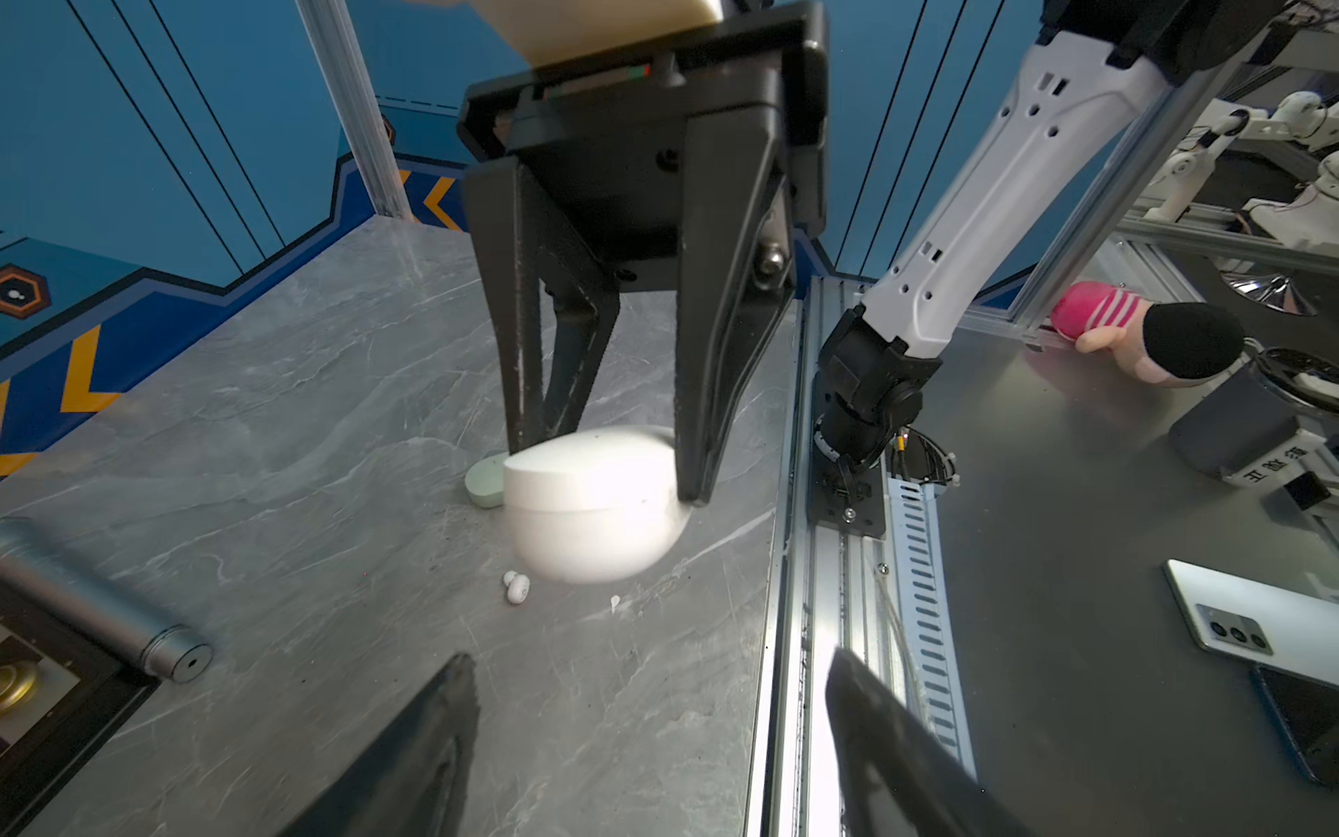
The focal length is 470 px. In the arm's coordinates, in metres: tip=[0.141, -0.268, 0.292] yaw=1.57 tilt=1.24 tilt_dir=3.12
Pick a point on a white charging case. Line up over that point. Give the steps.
White charging case: pixel (597, 515)
Going straight down, the gripper lands at: (630, 830)
Error right in the image ~ -0.011 m
Error up in the image ~ 0.021 m
Image right, in the arm's axes = (cos(yaw), sin(yaw)) = (cos(1.57), sin(1.57)) = (0.001, 1.000)
Image up, in the arm's axes = (-sin(yaw), cos(yaw)) = (-1.000, 0.001)
Move = error right * image right + error up * image up = -0.011 * (0.001, 1.000) + 0.021 * (-1.000, 0.001) = (-0.021, -0.011) m
New position = tip + move = (0.141, -0.268) + (-0.021, -0.011) = (0.120, -0.279) m
Length of the move = sqrt((-0.021)**2 + (-0.011)**2) = 0.024 m
Lined up already (within 0.02 m)? 0.024 >= 0.02, so no
